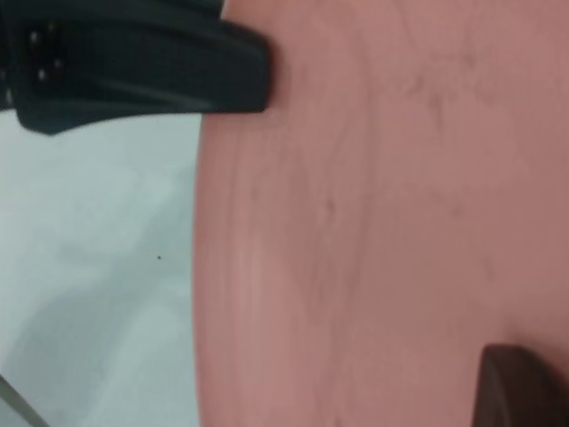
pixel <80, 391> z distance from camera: 0.528 metres.
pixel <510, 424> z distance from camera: 0.100 metres.
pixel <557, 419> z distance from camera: 0.100 metres.
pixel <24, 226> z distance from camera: 0.654 metres.
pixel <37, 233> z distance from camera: 0.636 metres.
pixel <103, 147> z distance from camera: 0.616 metres.
